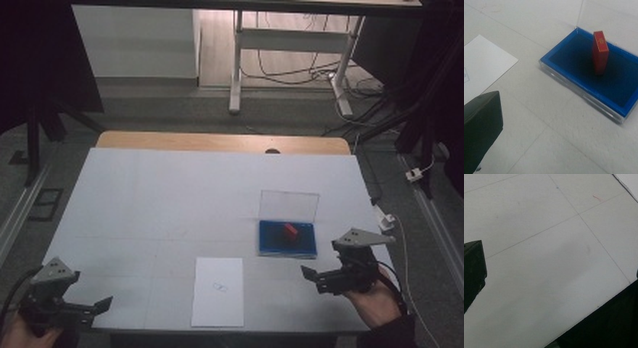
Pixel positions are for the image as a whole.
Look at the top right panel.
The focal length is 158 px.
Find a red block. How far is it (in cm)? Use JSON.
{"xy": [599, 54], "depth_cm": 16.7}
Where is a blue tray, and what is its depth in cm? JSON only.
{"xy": [629, 98], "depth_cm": 17.8}
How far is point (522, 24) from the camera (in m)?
0.288
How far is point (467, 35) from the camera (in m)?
0.287
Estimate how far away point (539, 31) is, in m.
0.274
